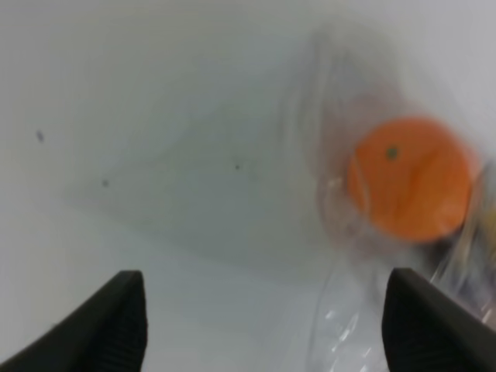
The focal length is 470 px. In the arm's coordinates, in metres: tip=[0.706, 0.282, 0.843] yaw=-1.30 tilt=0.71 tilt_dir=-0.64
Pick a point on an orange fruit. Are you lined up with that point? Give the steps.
Orange fruit: at (410, 178)
Going straight down, the gripper lands at: (157, 269)
Gap right in the picture: about 0.115 m
Gap up in the picture: about 0.034 m
Picture right, in the arm's axes = (cos(yaw), sin(yaw)) = (cos(-1.30), sin(-1.30)) = (0.267, -0.964)
Picture up, in the arm's axes = (-sin(yaw), cos(yaw)) = (0.964, 0.267)
Move = gap right * picture right + gap up * picture up = 0.115 * (0.267, -0.964) + 0.034 * (0.964, 0.267) = (0.063, -0.102) m
Goal = tip + move = (0.706, 0.282) + (0.063, -0.102) = (0.769, 0.180) m
Distance to move = sqrt(0.063^2 + (-0.102)^2) = 0.120 m
Lined up (within 0.02 m)? 0.120 >= 0.02, so no
